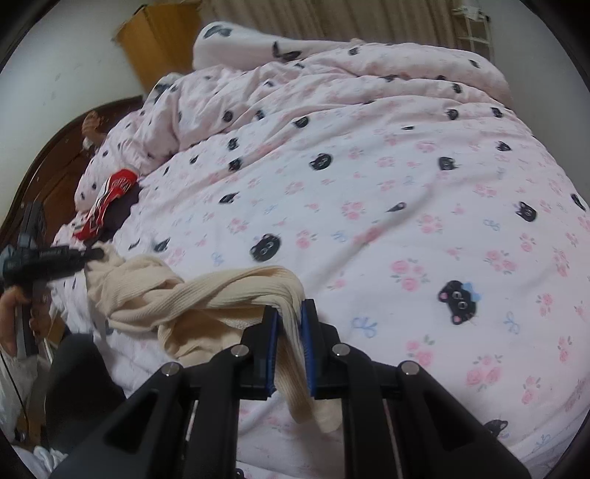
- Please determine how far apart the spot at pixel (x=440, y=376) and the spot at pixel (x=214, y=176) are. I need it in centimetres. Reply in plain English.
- Between the spot at pixel (x=440, y=376) and the spot at pixel (x=214, y=176), the distance is 41.1 centimetres.
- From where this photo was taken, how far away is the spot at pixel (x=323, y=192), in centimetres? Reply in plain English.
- The z-distance from the camera to the spot at pixel (x=323, y=192) is 26.4 centimetres.
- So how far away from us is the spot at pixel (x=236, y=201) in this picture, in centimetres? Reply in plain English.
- Along the camera's viewing axis, the spot at pixel (x=236, y=201) is 30.5 centimetres out.
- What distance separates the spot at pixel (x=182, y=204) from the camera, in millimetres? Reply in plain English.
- Measured from the camera, the spot at pixel (x=182, y=204) is 364 millimetres away.
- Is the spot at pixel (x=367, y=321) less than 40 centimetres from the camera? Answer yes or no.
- yes
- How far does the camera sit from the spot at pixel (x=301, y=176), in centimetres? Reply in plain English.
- From the viewpoint of this photo, the spot at pixel (x=301, y=176) is 30.2 centimetres away.
